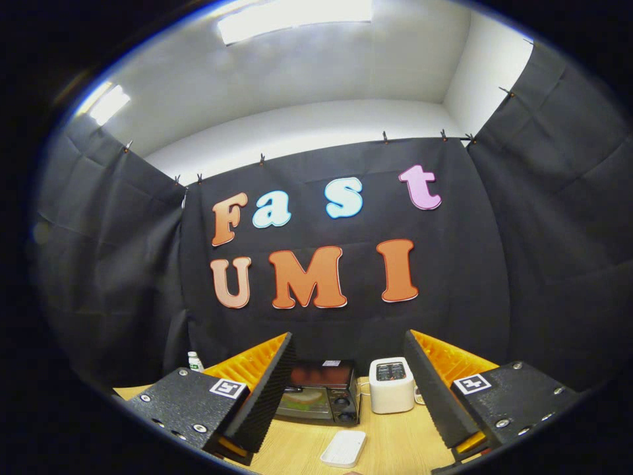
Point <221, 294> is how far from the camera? 100.7 cm
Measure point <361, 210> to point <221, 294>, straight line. 84.1 cm
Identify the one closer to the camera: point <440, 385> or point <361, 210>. point <440, 385>
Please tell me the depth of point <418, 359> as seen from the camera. 9.7 cm
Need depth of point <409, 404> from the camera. 33.7 cm
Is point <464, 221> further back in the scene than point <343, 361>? yes
